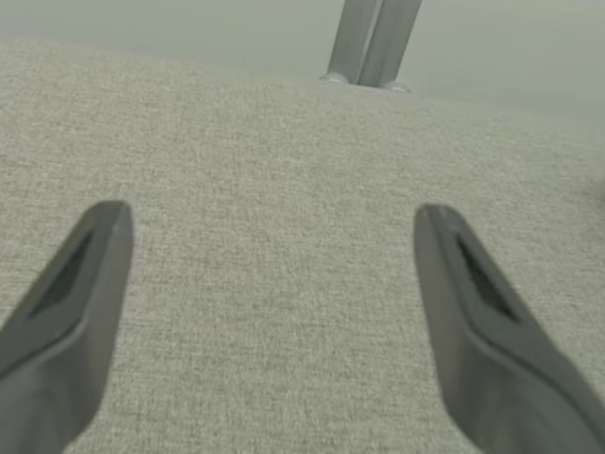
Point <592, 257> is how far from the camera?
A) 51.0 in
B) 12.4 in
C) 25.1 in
B)
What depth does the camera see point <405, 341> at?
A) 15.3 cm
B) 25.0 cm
B)
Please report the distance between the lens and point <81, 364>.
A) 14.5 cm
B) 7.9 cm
B)
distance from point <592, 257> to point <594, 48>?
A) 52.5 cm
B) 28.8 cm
A)
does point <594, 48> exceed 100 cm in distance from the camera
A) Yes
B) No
B)
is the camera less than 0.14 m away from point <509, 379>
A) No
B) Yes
B)
